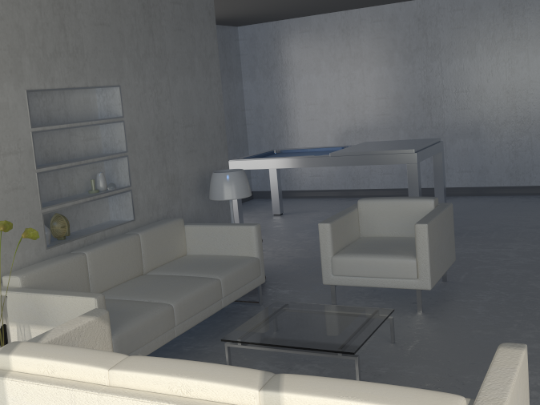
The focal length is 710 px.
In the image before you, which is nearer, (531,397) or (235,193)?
(531,397)

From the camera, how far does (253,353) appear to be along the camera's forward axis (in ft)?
13.9

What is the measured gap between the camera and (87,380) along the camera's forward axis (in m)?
2.42

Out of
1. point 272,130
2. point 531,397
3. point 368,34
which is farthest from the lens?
point 272,130

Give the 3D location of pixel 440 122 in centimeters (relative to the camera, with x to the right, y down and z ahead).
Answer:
(214, -101, 915)

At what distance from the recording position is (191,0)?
5894 mm

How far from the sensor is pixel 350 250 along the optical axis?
5017mm

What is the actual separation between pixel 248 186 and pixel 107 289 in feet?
5.38

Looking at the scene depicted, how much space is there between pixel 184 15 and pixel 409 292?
2.83 metres

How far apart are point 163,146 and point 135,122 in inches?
15.9

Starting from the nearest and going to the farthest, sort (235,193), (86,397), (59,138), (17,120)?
1. (86,397)
2. (17,120)
3. (59,138)
4. (235,193)

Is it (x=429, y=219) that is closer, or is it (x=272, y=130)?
(x=429, y=219)

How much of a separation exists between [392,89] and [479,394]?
24.7ft

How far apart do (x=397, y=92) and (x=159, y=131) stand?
4.68 metres

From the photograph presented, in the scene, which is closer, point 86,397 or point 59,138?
point 86,397

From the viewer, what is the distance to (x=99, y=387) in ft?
7.76

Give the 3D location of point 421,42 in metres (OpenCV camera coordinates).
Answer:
(1.90, -2.01, 9.07)

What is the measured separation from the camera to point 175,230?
17.1 feet

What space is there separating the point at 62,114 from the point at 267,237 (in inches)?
130

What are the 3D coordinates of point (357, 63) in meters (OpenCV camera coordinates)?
(1.15, -1.84, 9.47)

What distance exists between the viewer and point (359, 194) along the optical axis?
977 cm

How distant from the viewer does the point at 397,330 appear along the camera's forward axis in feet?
14.6

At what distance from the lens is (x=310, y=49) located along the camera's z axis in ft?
31.8
